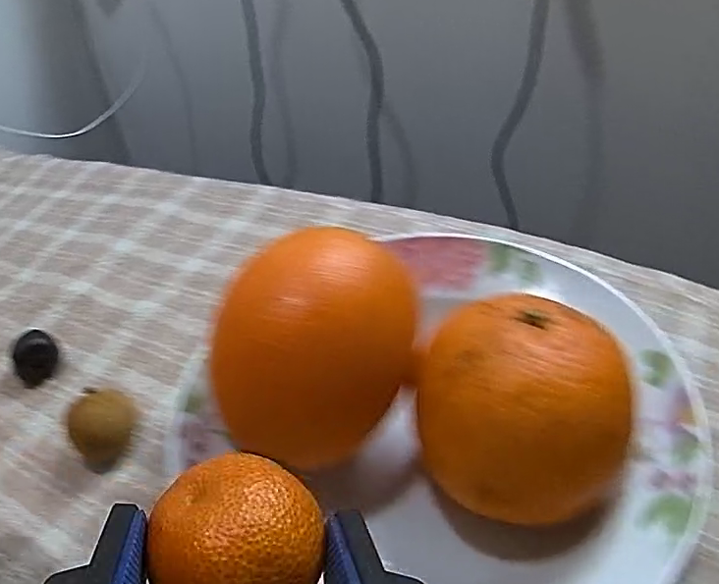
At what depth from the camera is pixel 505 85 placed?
1.451ft

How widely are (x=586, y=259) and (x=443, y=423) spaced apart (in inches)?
6.68

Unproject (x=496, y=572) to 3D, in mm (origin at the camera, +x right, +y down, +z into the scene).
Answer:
(46, 83, 169)

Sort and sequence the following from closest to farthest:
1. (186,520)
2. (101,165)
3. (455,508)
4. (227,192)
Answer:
(186,520) < (455,508) < (227,192) < (101,165)

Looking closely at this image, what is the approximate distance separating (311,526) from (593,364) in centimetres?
9.4

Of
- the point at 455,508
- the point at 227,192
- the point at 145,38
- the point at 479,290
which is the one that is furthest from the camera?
the point at 145,38

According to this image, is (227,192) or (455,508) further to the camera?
(227,192)

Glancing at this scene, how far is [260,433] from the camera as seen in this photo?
0.170 metres

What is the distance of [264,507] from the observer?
10.5cm

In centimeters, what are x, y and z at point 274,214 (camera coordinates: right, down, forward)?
(-4.7, -4.4, 33.5)

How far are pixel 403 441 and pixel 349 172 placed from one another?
1.255 ft

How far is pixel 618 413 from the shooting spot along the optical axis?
15.6 cm

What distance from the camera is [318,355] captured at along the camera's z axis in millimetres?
164

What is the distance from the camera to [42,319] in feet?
0.915

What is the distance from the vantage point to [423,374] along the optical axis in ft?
0.577

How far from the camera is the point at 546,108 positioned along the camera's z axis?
0.439 m

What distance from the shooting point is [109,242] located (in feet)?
1.060

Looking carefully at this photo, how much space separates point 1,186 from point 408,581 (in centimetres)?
43.6

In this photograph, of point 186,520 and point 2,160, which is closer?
point 186,520

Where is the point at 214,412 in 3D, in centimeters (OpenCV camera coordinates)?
(-4.8, 4.1, 19.7)

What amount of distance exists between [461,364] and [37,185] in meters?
0.360

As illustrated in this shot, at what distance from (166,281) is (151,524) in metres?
0.204

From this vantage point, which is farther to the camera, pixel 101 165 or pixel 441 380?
pixel 101 165
